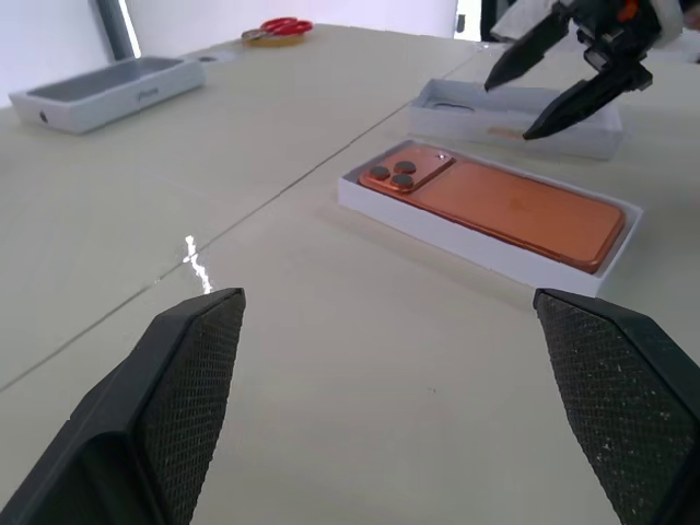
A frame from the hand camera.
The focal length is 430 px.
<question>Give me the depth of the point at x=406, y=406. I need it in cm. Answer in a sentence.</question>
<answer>In camera coordinates, the point at x=406, y=406 has a depth of 18.2cm.</answer>
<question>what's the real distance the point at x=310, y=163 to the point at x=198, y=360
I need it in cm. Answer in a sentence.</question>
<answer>The distance of the point at x=310, y=163 from the point at x=198, y=360 is about 31.2cm.</answer>
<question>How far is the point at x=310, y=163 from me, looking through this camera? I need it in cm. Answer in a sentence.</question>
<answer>The distance between the lens and the point at x=310, y=163 is 36.9cm.</answer>
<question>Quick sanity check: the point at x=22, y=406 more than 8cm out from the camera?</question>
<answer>yes</answer>
